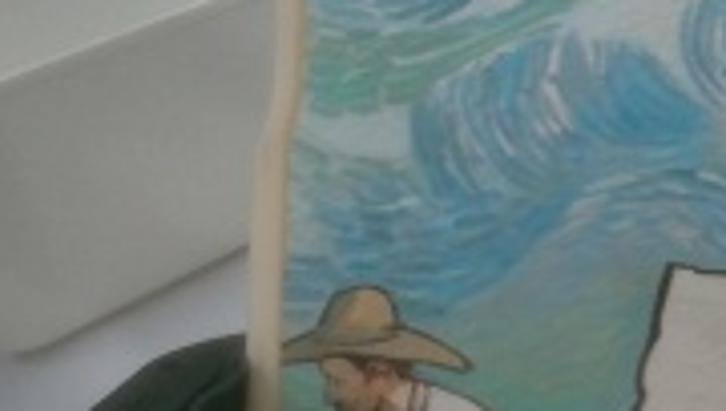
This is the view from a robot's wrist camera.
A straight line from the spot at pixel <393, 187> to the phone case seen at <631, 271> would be 2 centimeters long.
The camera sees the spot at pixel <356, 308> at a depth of 8 centimeters.
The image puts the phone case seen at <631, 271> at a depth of 7 centimeters.
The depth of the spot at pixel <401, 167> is 8 centimeters.
